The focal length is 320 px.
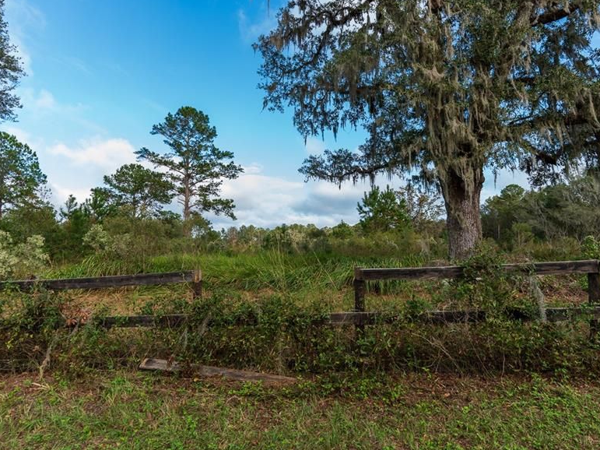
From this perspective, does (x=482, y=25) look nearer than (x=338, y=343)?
No

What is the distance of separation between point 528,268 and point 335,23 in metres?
7.95

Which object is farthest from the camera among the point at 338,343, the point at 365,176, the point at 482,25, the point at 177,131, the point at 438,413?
the point at 177,131

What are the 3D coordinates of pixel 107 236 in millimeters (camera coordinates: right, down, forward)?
(-4790, 263, 7818)

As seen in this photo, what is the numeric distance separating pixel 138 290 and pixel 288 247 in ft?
11.5

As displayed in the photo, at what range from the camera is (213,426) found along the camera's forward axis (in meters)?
2.52

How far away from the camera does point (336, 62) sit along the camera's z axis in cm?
700

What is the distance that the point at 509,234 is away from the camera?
1215 centimetres

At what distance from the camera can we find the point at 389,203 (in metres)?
24.8

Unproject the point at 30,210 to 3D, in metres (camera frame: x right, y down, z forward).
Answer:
(-8.16, -0.46, 9.44)

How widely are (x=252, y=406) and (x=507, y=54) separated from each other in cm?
798

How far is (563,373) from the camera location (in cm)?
303

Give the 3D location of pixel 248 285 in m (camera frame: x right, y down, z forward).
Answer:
(-0.98, 1.12, 6.02)

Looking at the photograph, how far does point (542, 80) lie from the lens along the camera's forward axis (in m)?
6.43

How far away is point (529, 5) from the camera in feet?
21.9

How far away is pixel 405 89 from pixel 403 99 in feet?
0.93

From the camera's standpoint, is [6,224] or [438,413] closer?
[438,413]

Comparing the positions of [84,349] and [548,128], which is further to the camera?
[548,128]

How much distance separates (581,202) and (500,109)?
15.0m

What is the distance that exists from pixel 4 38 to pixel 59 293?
43.0ft

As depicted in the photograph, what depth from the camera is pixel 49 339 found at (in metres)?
3.53

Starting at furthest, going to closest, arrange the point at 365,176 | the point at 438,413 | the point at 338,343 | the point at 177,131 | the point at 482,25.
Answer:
the point at 177,131 → the point at 365,176 → the point at 482,25 → the point at 338,343 → the point at 438,413

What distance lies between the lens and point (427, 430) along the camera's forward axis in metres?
2.43
